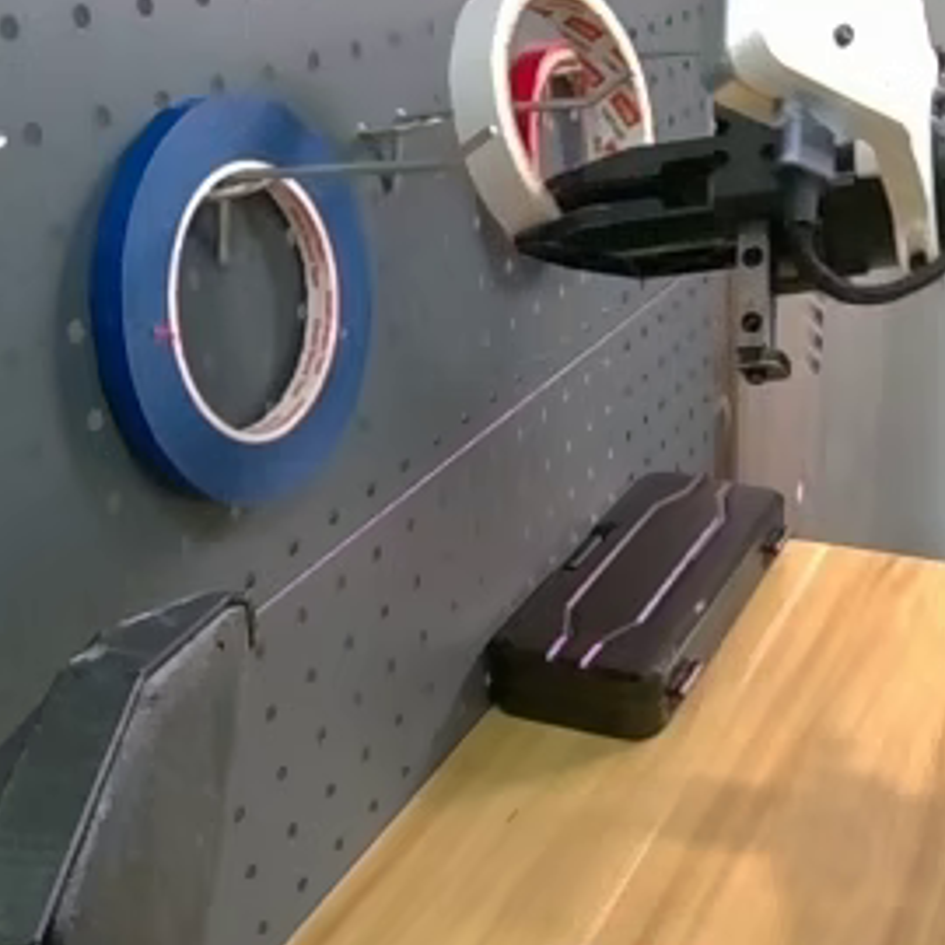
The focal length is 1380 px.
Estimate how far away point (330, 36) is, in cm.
44.0
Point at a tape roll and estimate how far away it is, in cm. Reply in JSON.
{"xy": [201, 148], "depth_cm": 37.6}
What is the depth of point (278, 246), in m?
0.43
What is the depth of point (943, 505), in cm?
104.0
